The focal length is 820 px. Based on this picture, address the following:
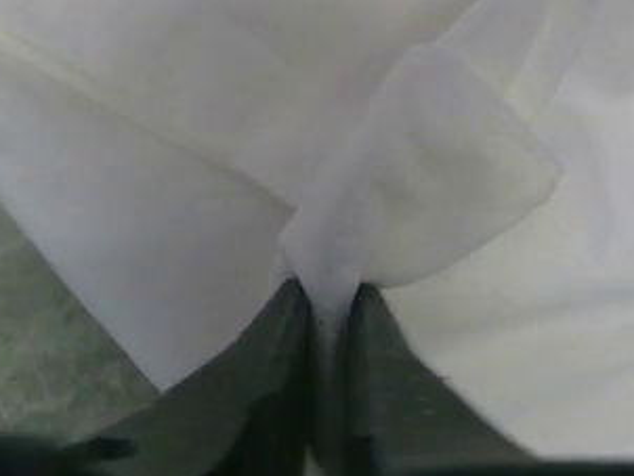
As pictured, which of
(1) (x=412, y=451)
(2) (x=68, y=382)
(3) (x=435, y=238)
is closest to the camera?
(1) (x=412, y=451)

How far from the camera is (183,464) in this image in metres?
0.072

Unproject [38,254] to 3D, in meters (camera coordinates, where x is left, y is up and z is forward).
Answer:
(0.060, -0.004, 0.183)

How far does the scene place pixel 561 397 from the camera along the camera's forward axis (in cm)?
21.4

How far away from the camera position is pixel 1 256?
0.592 ft

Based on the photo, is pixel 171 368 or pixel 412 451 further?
pixel 171 368

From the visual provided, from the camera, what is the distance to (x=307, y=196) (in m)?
0.196

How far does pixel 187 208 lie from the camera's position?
0.622 ft

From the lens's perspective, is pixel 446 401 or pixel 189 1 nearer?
pixel 446 401

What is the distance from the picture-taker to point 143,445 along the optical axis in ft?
0.257

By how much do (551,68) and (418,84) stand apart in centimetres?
3.8

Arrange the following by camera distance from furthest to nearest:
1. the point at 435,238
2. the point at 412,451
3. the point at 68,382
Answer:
the point at 68,382, the point at 435,238, the point at 412,451

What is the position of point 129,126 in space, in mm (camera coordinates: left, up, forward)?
(41, 24, 182)

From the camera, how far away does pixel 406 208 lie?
0.162 metres

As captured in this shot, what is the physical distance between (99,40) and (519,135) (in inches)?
3.57

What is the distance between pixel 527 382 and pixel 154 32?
0.125m

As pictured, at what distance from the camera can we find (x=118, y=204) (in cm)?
18.5

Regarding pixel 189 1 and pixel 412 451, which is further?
pixel 189 1

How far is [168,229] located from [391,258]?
0.054 metres

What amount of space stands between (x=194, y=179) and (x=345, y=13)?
5.2 centimetres

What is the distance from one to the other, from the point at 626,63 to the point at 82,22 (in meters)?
0.127

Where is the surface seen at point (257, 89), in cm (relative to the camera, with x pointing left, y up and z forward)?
(1.3, 3.4, 18.8)

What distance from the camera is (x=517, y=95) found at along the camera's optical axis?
17.9 centimetres
